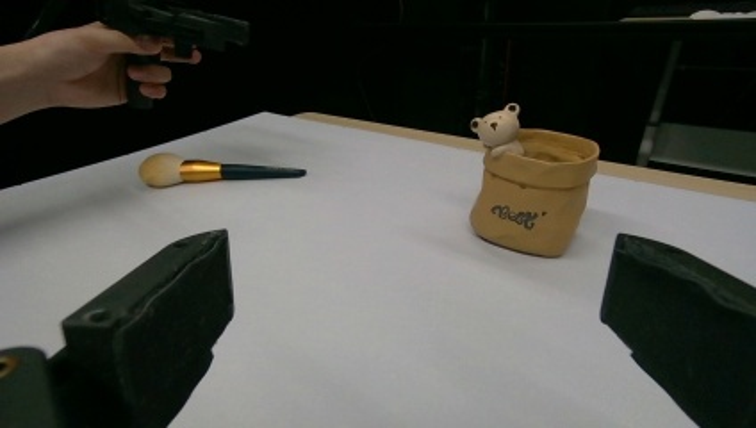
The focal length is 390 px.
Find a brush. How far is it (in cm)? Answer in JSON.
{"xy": [166, 170], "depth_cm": 43.5}
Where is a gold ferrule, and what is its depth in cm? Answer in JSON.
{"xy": [195, 170], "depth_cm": 44.4}
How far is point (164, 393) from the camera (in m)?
0.07
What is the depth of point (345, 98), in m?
1.50
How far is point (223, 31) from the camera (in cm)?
35.6
